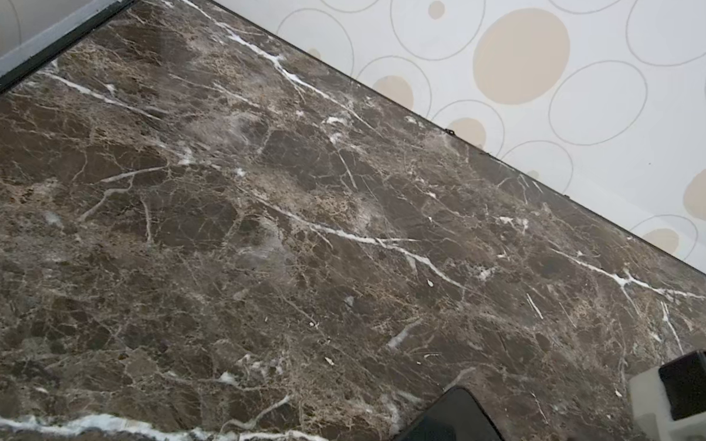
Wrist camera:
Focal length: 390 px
From the look of it, the spot at pixel (557, 387) is 33.9 centimetres from the camera.
From the look of it, the spot at pixel (602, 308) is 42.3 centimetres from the camera.
From the look of it, the spot at pixel (13, 217) is 25.1 centimetres from the camera.
From the look of it, the spot at pixel (384, 287) is 32.9 centimetres from the camera.
From the look of it, the spot at pixel (562, 47) is 45.0 centimetres from the camera.
From the look of it, the spot at pixel (652, 268) is 50.6 centimetres from the camera.
